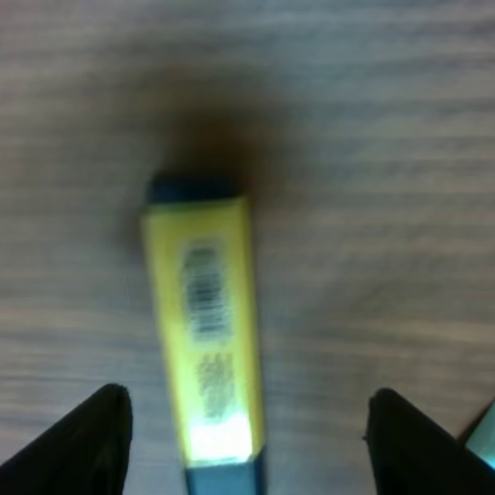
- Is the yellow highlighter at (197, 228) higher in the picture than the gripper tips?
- yes
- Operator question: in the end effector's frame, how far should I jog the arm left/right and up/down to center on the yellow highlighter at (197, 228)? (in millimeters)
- 13 millimeters to the left and 32 millimeters up
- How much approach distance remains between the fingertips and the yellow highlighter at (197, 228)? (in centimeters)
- 2.4 centimeters
